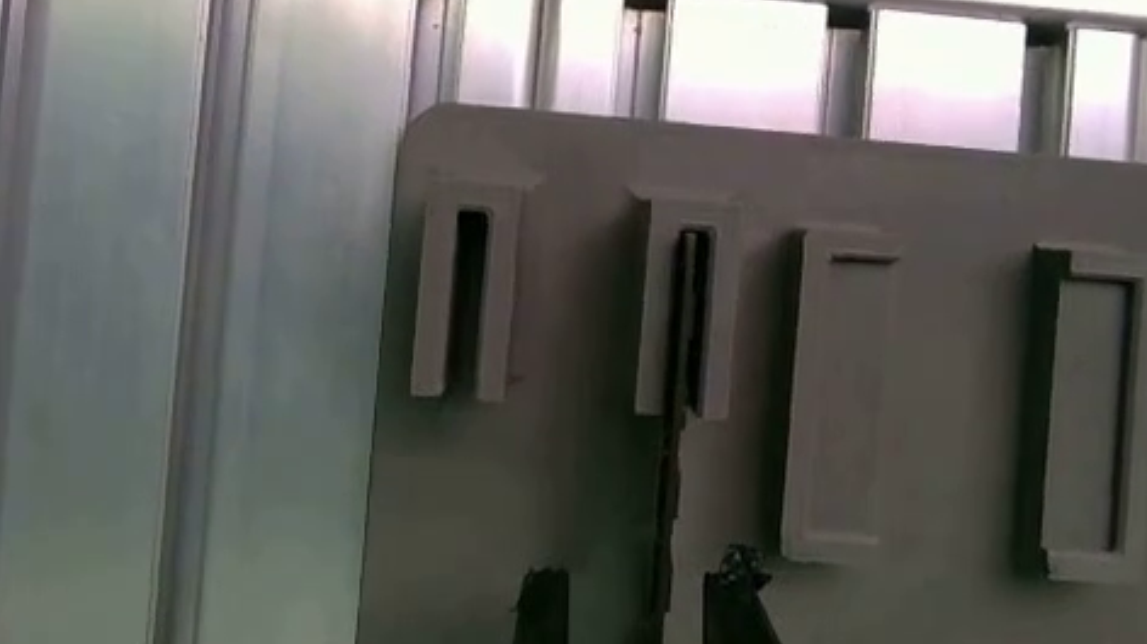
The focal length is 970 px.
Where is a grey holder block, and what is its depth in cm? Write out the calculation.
Location: (1089, 409)
Edges: (1082, 582), (1098, 249)
Size in the image = √((1098 − 1082)² + (582 − 249)²) = 333 px
Physical size ≈ 5.8 cm
Distance from the camera = focal length × physical size ÷ size in the image = 970 × 5.8 ÷ 333 = 16.9 cm
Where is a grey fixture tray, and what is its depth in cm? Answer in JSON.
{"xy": [987, 380], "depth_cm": 17.9}
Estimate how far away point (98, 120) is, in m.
0.18
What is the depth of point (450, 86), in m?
0.19
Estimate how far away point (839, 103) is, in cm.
18.8
